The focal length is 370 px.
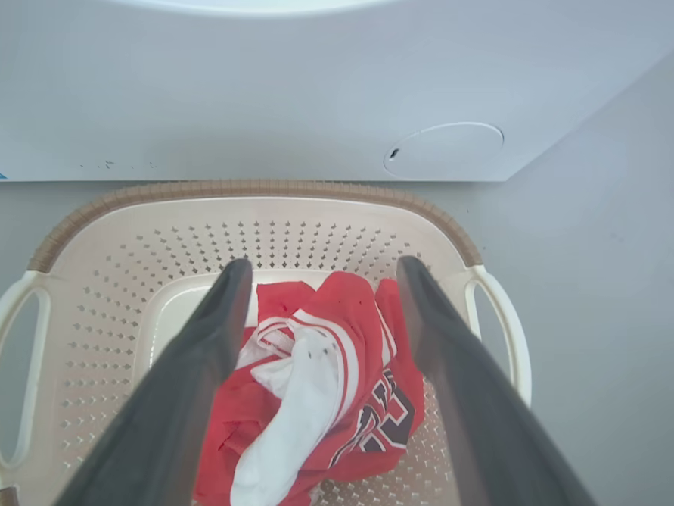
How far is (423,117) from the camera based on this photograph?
29.1cm

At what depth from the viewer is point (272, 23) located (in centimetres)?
21.0

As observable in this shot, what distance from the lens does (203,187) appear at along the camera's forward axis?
255 millimetres

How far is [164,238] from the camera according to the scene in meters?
0.288

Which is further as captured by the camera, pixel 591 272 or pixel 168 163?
pixel 591 272

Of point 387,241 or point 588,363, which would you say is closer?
point 387,241

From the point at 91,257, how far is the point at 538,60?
0.327 meters

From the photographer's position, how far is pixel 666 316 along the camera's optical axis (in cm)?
44.7

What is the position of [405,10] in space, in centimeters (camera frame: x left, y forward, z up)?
(-3.8, 20.7, 13.8)

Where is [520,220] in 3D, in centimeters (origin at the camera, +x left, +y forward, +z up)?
(-22.9, 46.5, 4.0)

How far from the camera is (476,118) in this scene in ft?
0.971

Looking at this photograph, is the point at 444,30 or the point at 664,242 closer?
the point at 444,30

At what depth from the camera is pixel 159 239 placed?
287mm

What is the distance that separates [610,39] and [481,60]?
0.080 meters

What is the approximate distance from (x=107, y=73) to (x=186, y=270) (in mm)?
169

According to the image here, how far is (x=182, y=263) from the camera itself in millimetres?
328

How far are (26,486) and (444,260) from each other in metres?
0.294

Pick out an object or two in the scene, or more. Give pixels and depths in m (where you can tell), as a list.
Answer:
- red jersey (374, 339)
- basket (253, 188): 0.256 m
